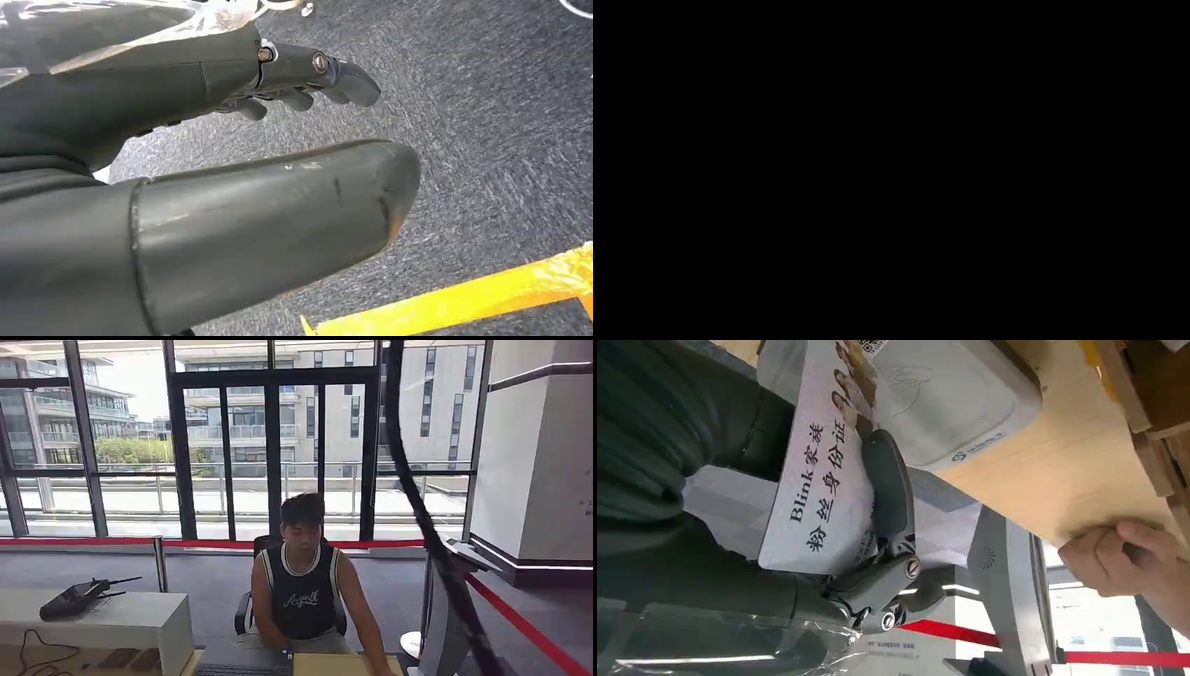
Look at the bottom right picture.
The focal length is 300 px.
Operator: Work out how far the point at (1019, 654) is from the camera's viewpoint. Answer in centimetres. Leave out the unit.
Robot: 111.3
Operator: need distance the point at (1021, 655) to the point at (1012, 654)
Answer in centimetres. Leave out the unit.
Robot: 3.2
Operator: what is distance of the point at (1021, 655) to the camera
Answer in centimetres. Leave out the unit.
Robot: 110.9
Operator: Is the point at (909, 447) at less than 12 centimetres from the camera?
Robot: No.
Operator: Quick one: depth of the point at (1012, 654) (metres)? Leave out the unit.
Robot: 1.126
